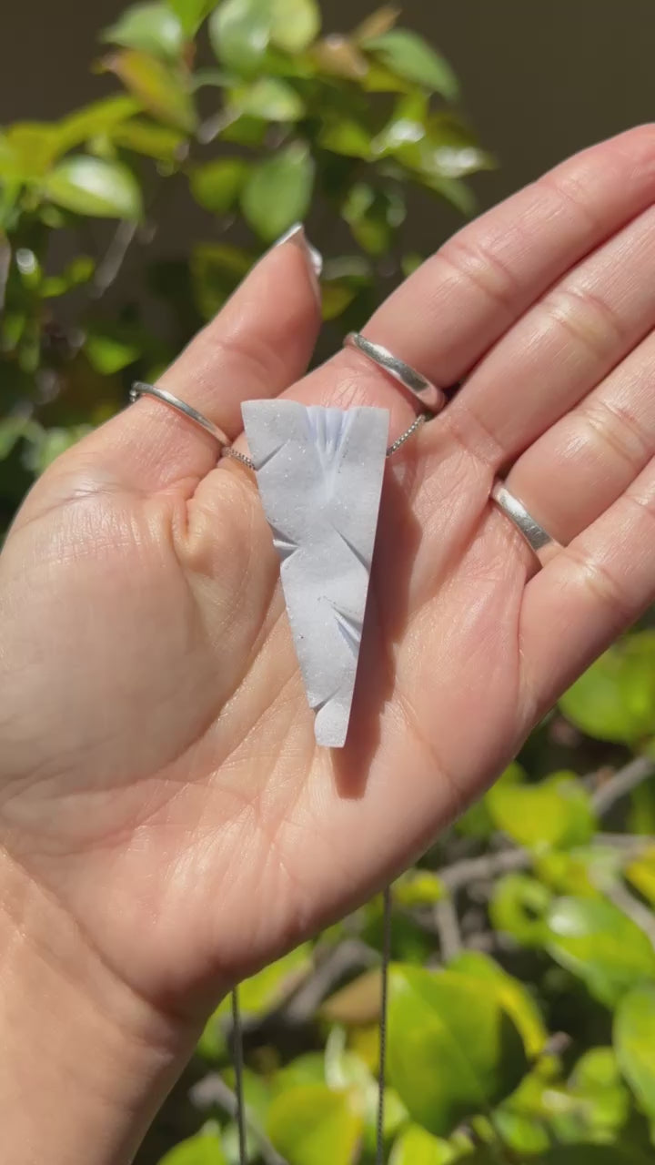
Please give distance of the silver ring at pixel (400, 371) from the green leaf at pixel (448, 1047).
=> Around 107mm.
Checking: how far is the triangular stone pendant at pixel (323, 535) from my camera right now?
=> Depth: 228mm.
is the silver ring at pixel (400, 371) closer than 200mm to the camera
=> No
